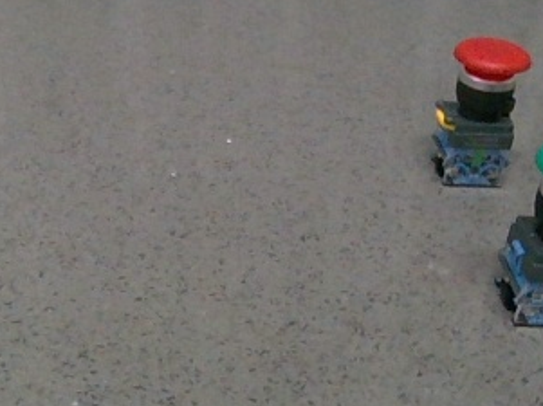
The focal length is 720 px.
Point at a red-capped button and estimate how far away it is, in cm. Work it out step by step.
Position in the image: (493, 60)
Opposite edges: (457, 58), (529, 58)
Size in pixels = 529 - 457 = 72 px
Actual size ≈ 3.6 cm
Depth = focal length × actual size / size in pixels = 720 × 3.6 / 72 = 36.0 cm
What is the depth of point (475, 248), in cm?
35.2
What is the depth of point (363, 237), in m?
0.36
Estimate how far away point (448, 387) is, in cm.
27.7
